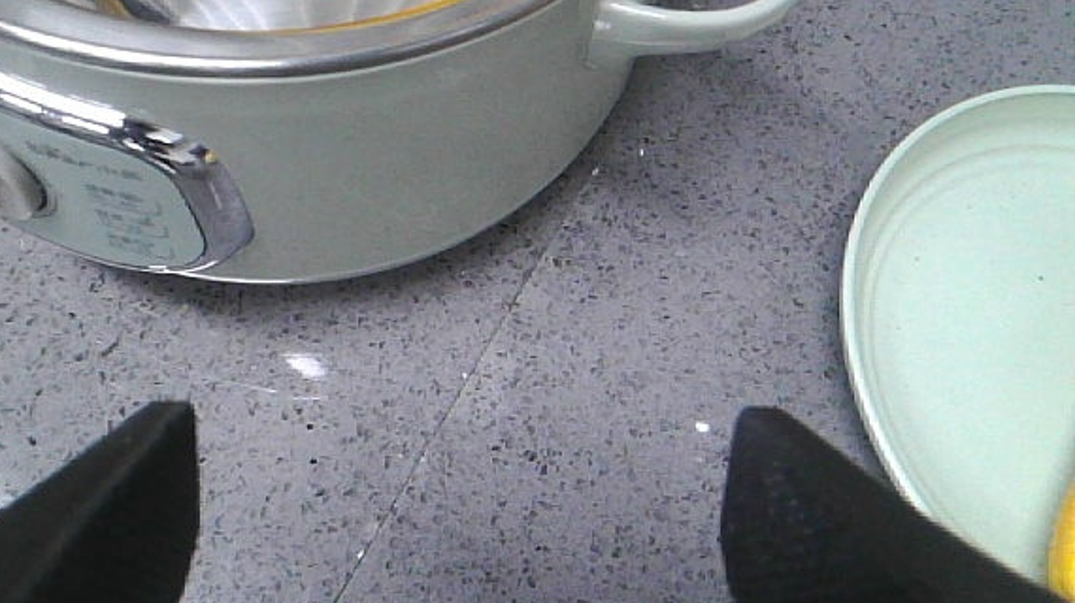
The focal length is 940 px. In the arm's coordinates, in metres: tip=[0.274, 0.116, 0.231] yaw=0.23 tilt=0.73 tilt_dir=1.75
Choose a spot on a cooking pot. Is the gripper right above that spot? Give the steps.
Cooking pot: at (361, 157)
Going straight down, the gripper lands at: (427, 544)
Offset right in the image ≈ -0.022 m
Offset up in the image ≈ 0.081 m
Image right, in the arm's axes = (cos(yaw), sin(yaw)) = (cos(0.23), sin(0.23)) = (0.974, 0.228)
Image up, in the arm's axes = (-sin(yaw), cos(yaw)) = (-0.228, 0.974)
Move = offset right × image right + offset up × image up = -0.022 × (0.974, 0.228) + 0.081 × (-0.228, 0.974) = (-0.040, 0.074) m
Target = tip + move = (0.274, 0.116) + (-0.040, 0.074) = (0.234, 0.190) m
Length of the move = √((-0.040)² + 0.074²) = 0.084 m
Lined up (within 0.02 m)? 0.084 ≥ 0.02, so no
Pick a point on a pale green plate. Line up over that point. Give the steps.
Pale green plate: at (962, 308)
Going straight down, the gripper lands at: (427, 544)
Offset right in the image ≈ 0.181 m
Offset up in the image ≈ 0.082 m
Image right, in the arm's axes = (cos(yaw), sin(yaw)) = (cos(0.23), sin(0.23)) = (0.974, 0.228)
Image up, in the arm's axes = (-sin(yaw), cos(yaw)) = (-0.228, 0.974)
Move = offset right × image right + offset up × image up = 0.181 × (0.974, 0.228) + 0.082 × (-0.228, 0.974) = (0.158, 0.121) m
Target = tip + move = (0.274, 0.116) + (0.158, 0.121) = (0.432, 0.237) m
Length of the move = √(0.158² + 0.121²) = 0.199 m
Lined up already (within 0.02 m)? 0.199 ≥ 0.02, so no
